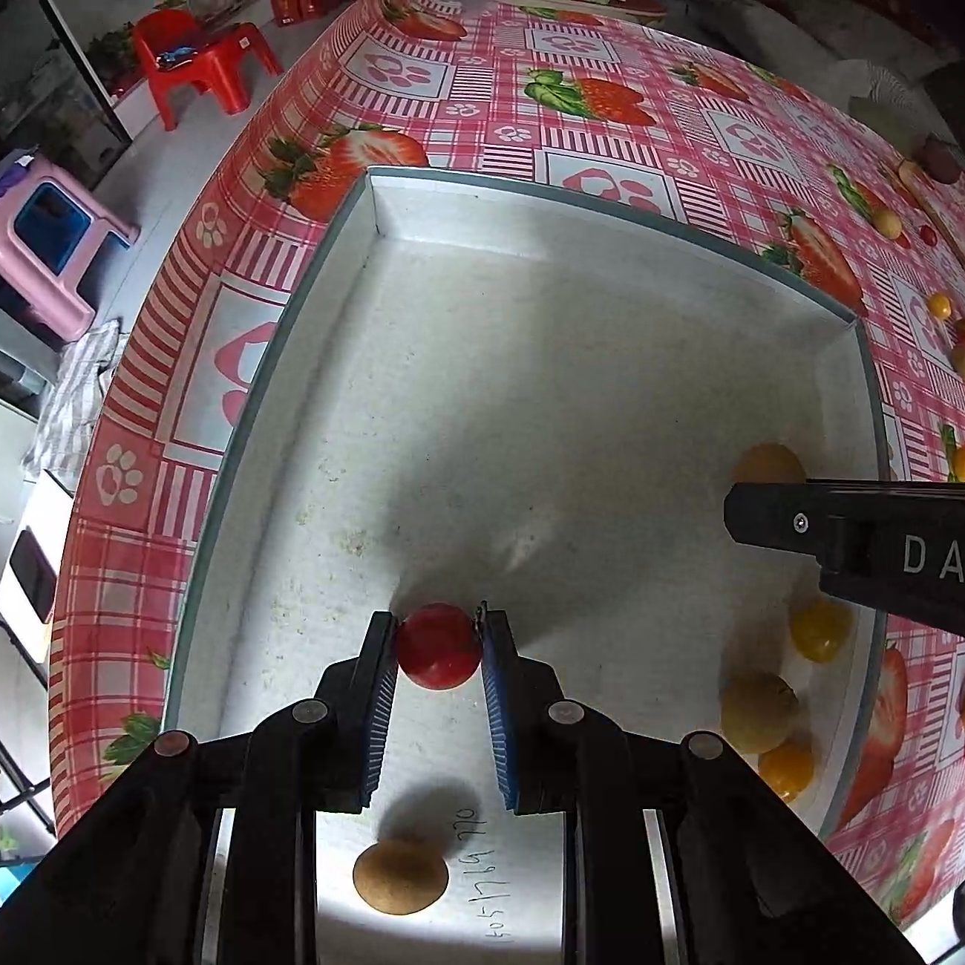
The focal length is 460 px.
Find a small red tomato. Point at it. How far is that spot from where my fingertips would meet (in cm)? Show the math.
Where the fingertips would meet: at (439, 626), depth ≈ 13.1 cm
Small red tomato: at (437, 656), depth ≈ 10.9 cm
Forward = object depth − fingertip depth = 10.9 − 13.1 = -2.2 cm
Right of the fingertips ≈ 0.0 cm
Down from the fingertips ≈ 0.2 cm
Straight-line distance = √(forward² + right² + down²) = √((-2.2)² + 0.0² + 0.2²) = 2.2 cm
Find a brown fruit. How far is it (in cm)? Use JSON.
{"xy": [399, 875], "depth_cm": 9.5}
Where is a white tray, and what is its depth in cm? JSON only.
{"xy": [584, 200], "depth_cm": 12.9}
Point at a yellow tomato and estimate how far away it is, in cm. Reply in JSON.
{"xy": [821, 630], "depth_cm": 11.1}
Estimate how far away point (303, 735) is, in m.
0.067
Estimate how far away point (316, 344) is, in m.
0.140
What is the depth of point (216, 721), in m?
0.120
